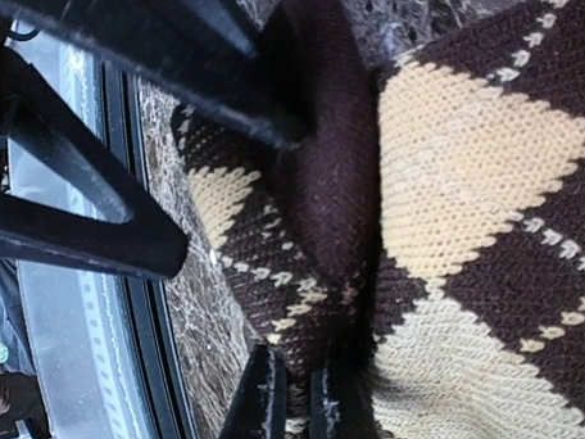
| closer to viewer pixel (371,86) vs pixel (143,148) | pixel (371,86) |
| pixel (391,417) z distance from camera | 7.6 cm |
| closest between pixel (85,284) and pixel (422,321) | pixel (422,321) |
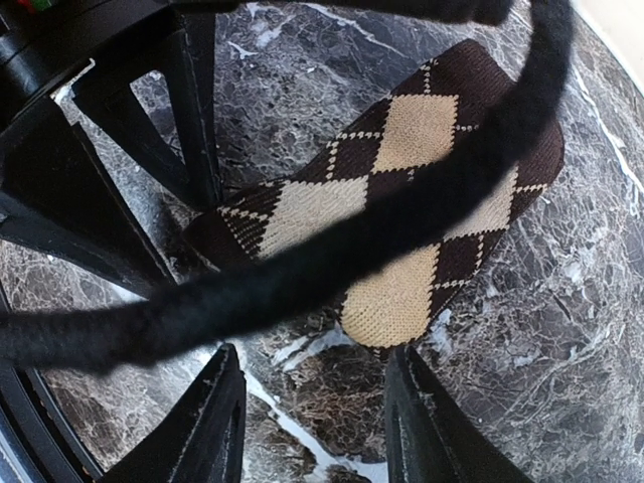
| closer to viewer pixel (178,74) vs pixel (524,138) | pixel (178,74) |
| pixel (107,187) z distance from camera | 6.7 cm |
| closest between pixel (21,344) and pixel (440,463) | pixel (440,463) |
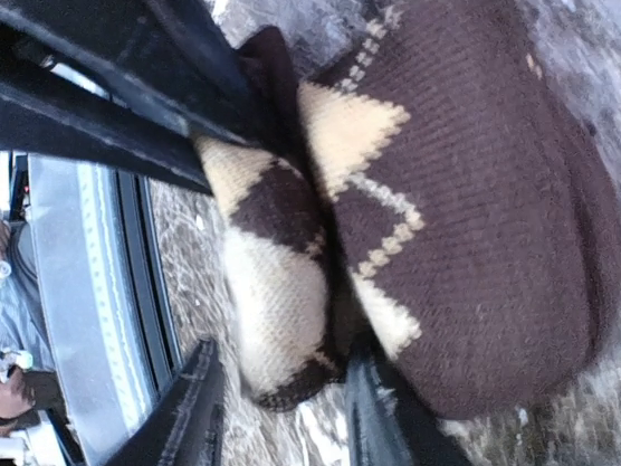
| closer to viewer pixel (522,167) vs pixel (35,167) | pixel (522,167) |
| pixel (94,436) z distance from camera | 37.6 cm |
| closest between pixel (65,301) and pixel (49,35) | pixel (49,35) |
